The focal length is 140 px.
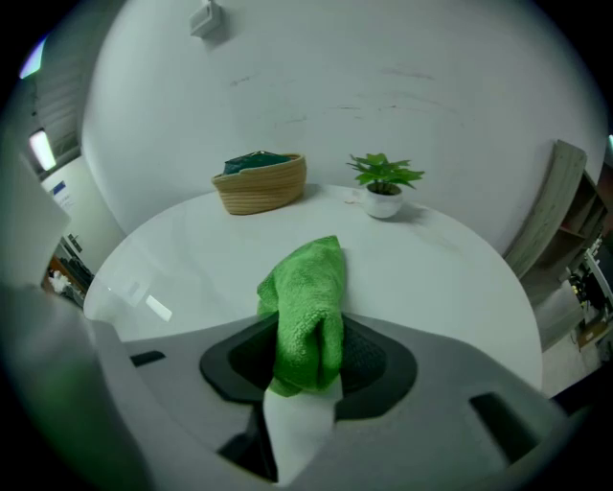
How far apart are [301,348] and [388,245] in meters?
0.162

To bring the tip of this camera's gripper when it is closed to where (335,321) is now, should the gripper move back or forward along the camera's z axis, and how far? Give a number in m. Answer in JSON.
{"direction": "back", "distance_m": 0.030}

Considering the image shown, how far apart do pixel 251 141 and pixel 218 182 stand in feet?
0.642

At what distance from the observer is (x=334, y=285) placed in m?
0.105

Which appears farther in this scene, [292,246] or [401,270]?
[292,246]

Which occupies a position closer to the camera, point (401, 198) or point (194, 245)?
point (401, 198)

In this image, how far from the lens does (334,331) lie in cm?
7.4

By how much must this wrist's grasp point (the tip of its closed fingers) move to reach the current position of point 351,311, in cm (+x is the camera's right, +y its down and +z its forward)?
(4.8, 1.3, 1.7)

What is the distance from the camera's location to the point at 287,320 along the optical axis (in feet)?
0.262

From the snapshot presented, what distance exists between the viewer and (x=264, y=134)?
0.341m

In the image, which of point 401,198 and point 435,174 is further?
point 435,174

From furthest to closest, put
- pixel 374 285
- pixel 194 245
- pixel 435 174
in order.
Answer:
1. pixel 435 174
2. pixel 194 245
3. pixel 374 285

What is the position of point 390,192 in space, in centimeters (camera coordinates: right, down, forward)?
(12.3, -7.3, 19.2)

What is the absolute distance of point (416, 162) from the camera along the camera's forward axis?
0.294 m

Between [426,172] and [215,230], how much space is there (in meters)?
0.538

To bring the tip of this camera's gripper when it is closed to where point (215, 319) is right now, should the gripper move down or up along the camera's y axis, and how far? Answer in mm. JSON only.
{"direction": "down", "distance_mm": 33}

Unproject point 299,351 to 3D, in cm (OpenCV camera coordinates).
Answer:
(-0.5, 6.2, 6.9)

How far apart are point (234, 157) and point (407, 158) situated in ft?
1.678

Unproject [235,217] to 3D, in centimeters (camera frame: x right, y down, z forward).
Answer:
(-16.1, -5.3, 29.7)

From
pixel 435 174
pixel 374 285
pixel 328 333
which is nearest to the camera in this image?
pixel 328 333

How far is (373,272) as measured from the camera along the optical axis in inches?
5.94

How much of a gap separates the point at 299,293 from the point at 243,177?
24.5 centimetres

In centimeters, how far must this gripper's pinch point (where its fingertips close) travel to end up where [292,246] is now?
10.5

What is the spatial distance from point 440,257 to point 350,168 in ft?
1.003

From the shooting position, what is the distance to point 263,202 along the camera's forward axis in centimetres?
27.9

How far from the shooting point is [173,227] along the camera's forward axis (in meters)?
0.333

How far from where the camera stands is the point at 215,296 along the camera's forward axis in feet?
0.499
